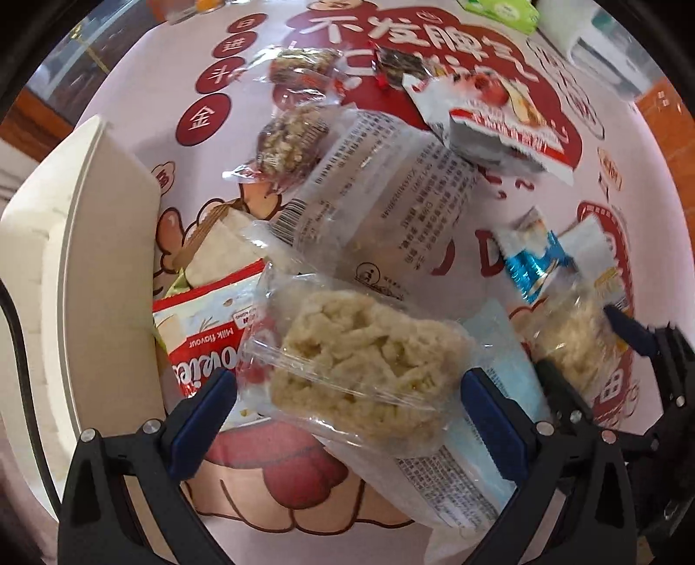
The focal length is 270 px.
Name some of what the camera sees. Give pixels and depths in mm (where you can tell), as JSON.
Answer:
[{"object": "pale blue packet", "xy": [520, 370], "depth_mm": 129}, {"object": "red-and-white cookie pack", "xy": [203, 339], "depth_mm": 117}, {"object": "big clear bread pack", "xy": [382, 195]}, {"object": "white bin", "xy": [87, 270]}, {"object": "red-and-white pouch", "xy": [491, 117], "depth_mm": 98}, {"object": "clear-wrapped pale rice cake", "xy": [369, 365]}]

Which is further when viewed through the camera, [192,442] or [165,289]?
[165,289]

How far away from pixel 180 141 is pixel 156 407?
208 mm

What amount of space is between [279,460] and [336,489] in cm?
4.3

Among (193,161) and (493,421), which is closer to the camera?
(493,421)

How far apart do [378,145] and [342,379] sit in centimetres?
10.8

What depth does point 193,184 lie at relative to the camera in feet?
0.532

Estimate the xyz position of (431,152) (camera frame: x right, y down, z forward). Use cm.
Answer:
(4.3, -7.1, 11.5)

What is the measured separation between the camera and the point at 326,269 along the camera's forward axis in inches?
4.78

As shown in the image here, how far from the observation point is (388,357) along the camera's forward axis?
0.330 ft

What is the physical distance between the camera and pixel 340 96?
139mm

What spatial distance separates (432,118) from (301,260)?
0.132 m

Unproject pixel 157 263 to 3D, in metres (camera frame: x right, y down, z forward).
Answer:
(-0.136, -0.022, 0.156)

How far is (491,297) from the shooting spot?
0.154m

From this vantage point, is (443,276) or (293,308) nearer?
(293,308)

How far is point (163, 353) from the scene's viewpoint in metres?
0.148

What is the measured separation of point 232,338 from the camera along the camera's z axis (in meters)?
0.119

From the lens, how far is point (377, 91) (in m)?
0.170
